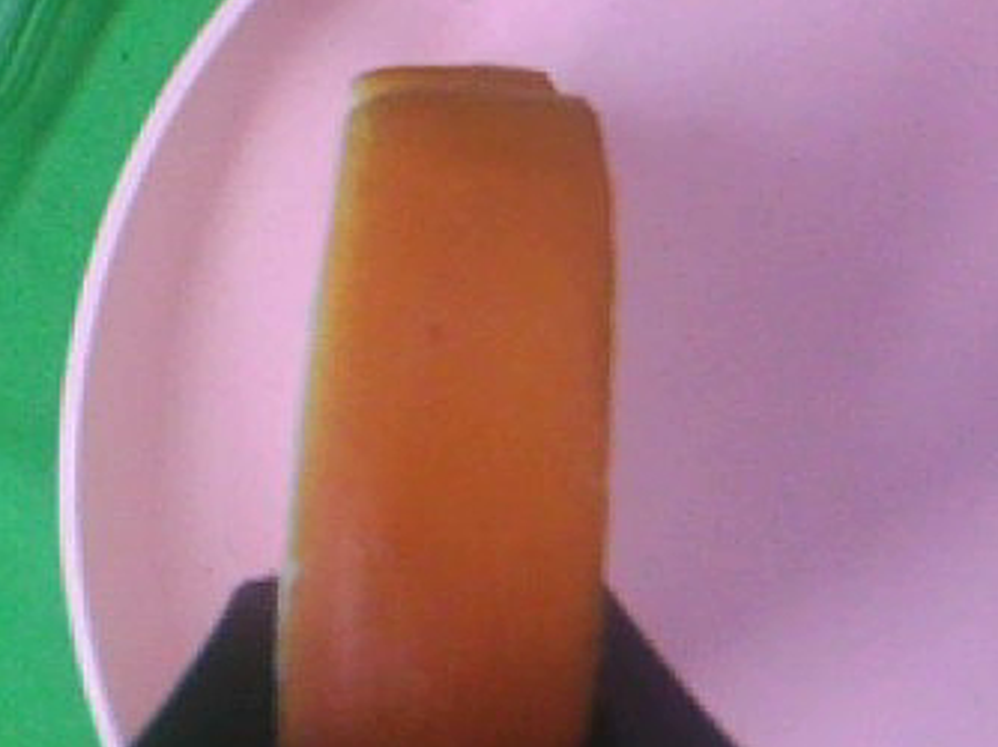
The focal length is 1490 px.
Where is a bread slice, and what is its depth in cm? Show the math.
Location: (443, 605)
Edge pixels: (288, 562), (599, 573)
Apparent size = √((599 − 288)² + (573 − 562)²) = 311 px
Physical size ≈ 1.9 cm
Distance from the camera = focal length × physical size ÷ apparent size = 1490 × 1.9 ÷ 311 = 9.1 cm
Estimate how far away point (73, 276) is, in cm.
23.5
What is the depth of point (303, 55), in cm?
20.9
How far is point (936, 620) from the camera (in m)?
0.207
